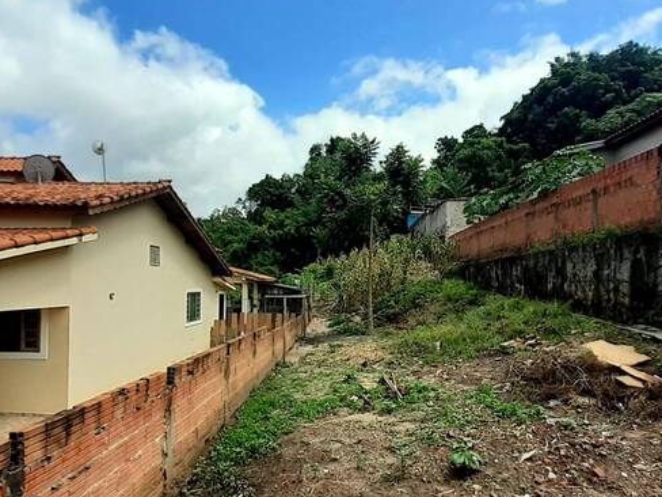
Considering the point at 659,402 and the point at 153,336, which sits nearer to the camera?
the point at 659,402

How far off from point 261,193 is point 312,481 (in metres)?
39.2

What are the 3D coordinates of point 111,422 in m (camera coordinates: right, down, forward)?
(-1.58, 1.26, 3.53)

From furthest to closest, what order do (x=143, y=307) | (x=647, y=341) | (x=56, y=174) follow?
(x=56, y=174) → (x=143, y=307) → (x=647, y=341)

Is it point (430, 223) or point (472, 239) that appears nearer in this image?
point (472, 239)

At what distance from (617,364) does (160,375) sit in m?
4.99

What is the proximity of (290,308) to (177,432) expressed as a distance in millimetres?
15056

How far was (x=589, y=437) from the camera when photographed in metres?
4.46

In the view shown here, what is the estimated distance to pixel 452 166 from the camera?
110 ft

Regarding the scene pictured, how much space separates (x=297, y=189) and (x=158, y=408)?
125ft

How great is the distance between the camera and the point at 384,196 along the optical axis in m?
26.9

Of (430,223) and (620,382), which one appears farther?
(430,223)

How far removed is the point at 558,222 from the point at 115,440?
9.25m

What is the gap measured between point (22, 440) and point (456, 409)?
14.9ft

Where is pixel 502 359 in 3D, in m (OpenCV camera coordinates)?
(2.66, 1.72, 7.55)

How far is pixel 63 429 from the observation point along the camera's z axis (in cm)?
293

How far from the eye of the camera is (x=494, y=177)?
29292mm

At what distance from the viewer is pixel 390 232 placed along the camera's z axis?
31.5 m

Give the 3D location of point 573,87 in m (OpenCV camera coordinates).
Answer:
(14.24, -9.41, 29.30)

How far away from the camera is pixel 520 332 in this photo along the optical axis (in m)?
8.47

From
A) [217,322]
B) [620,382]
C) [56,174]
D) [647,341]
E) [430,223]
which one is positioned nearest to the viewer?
[620,382]

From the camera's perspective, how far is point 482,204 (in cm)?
1797

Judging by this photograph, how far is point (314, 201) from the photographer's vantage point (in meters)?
37.1
